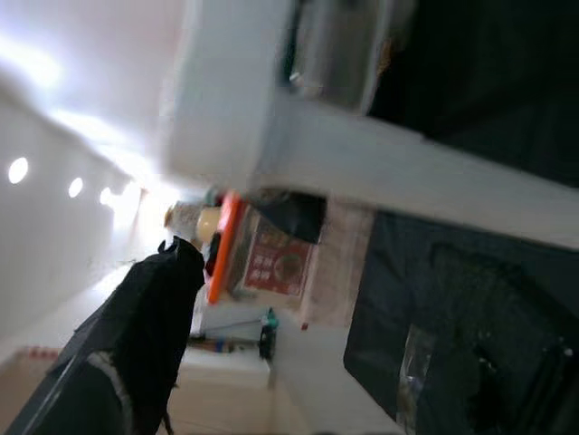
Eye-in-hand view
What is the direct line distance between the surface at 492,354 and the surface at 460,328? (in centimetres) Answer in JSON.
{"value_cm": 1.1}
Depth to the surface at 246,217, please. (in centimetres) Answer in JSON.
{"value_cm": 109.1}
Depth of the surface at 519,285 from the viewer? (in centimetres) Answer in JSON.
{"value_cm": 7.1}
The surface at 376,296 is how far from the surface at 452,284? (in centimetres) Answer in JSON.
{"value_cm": 68.3}
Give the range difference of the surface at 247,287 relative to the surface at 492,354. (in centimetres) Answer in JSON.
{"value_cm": 103.1}
